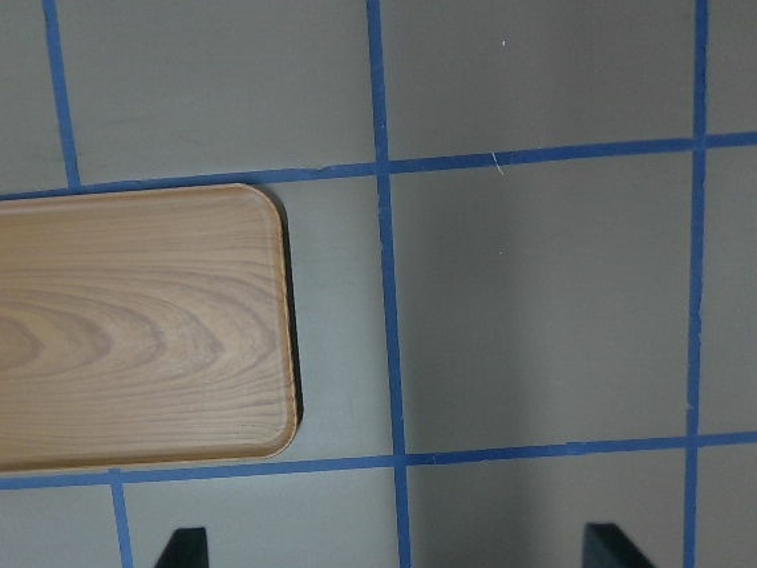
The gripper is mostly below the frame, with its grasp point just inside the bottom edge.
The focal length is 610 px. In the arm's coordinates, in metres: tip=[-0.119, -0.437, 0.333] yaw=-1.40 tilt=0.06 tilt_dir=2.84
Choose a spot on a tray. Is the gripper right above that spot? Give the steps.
Tray: pixel (96, 328)
Going straight down, the gripper lands at: (371, 325)
Gap right in the picture ≈ -0.221 m
Gap up in the picture ≈ -0.001 m
Picture right, in the arm's axes = (cos(yaw), sin(yaw)) = (cos(-1.40), sin(-1.40)) = (0.170, -0.985)
Picture up, in the arm's axes = (-sin(yaw), cos(yaw)) = (0.985, 0.170)
Move = gap right × picture right + gap up × picture up = -0.221 × (0.170, -0.985) + (-0.001) × (0.985, 0.170) = (-0.039, 0.218) m
Target = tip + move = (-0.119, -0.437) + (-0.039, 0.218) = (-0.158, -0.219) m
Distance to move = √((-0.039)² + 0.218²) = 0.221 m
Lined up (within 0.02 m)? 0.221 ≥ 0.02, so no
